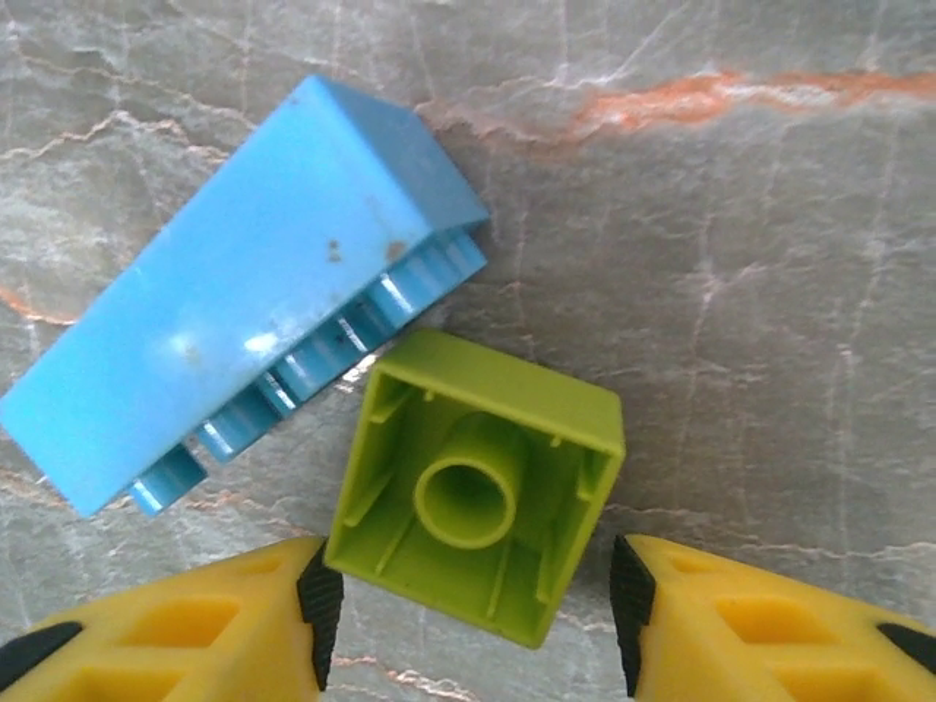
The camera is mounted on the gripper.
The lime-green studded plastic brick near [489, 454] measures 3.1 centimetres across.
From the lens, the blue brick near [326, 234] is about 6.1 centimetres away.
